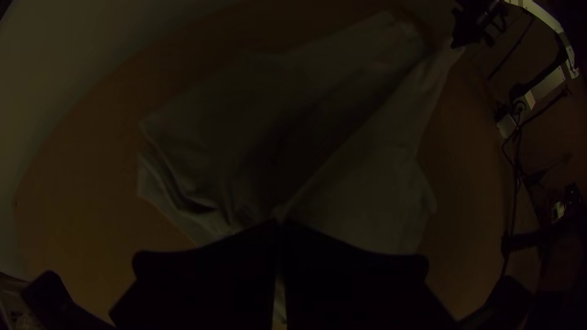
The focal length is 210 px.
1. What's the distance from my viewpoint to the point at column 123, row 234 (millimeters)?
approximately 170 millimeters
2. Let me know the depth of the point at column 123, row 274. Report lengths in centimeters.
approximately 15.3 centimeters
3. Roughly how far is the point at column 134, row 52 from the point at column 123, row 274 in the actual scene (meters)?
approximately 0.368 meters
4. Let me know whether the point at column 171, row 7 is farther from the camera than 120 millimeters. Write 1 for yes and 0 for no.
1
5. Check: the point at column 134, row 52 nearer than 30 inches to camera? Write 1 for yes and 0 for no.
1
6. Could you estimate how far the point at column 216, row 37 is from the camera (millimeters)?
approximately 302 millimeters
